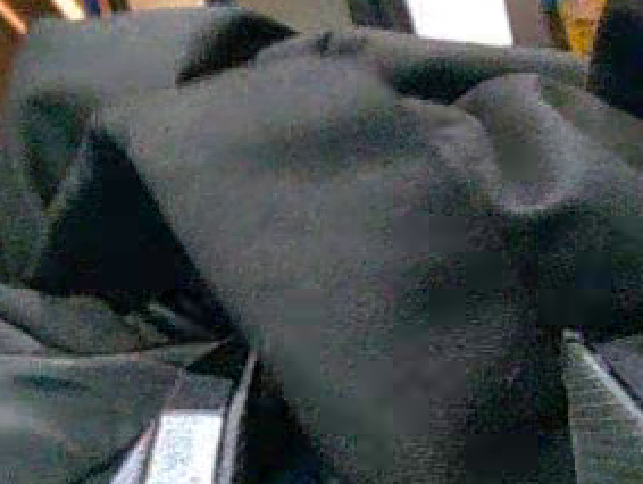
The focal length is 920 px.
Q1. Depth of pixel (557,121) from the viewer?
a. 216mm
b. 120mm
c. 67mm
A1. b

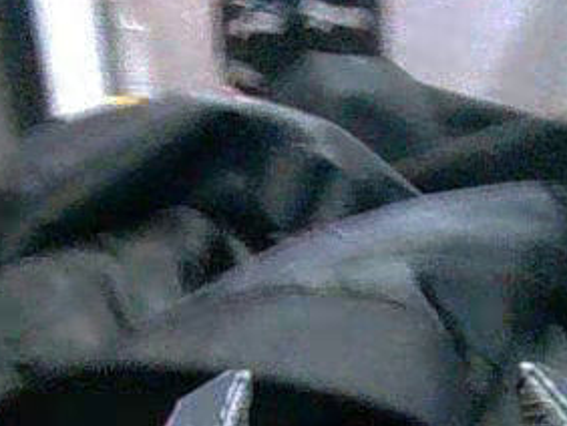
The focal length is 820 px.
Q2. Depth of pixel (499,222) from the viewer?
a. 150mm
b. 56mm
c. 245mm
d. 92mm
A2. c

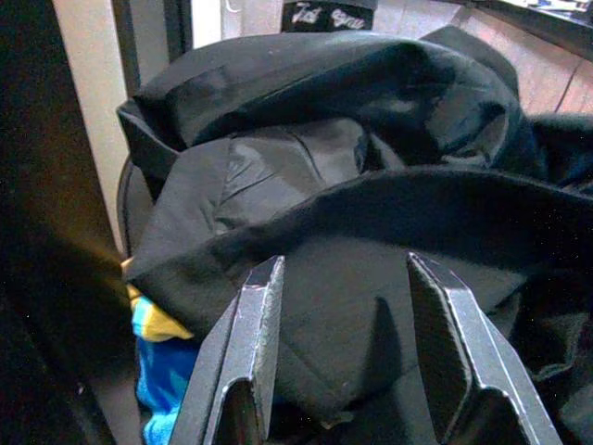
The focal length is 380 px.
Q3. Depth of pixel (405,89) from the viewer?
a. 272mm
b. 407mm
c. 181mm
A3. c

